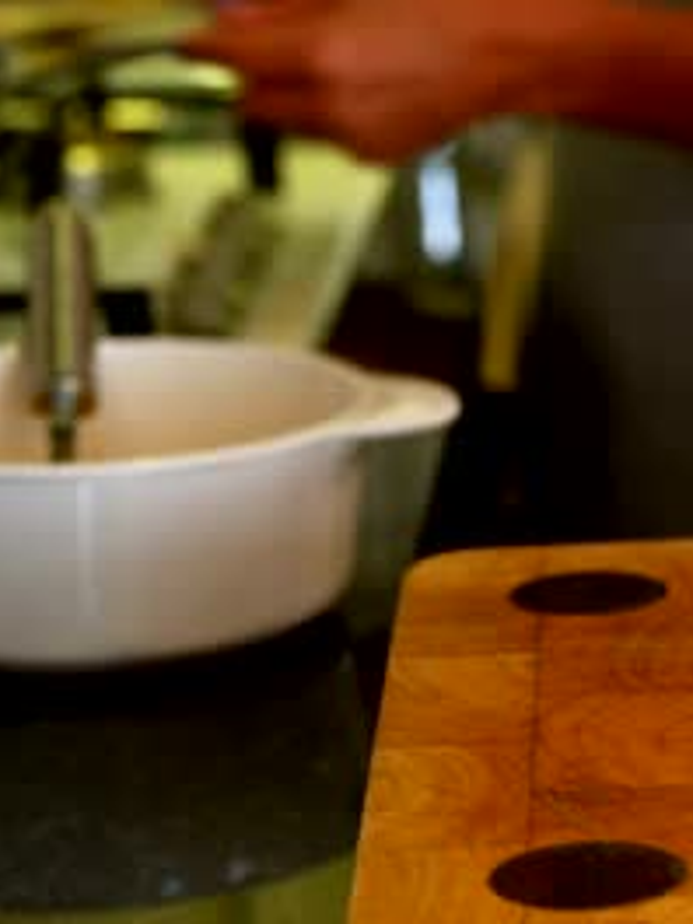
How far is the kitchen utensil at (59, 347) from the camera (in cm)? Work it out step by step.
Opposite edges: (59, 200), (59, 463)
Real size ≈ 8.2 cm
Size in the image = 463 − 200 = 263 px
Focal length ≈ 3830 px
Distance = focal length × real size ÷ size in the image = 3830 × 8.2 ÷ 263 = 119.4 cm
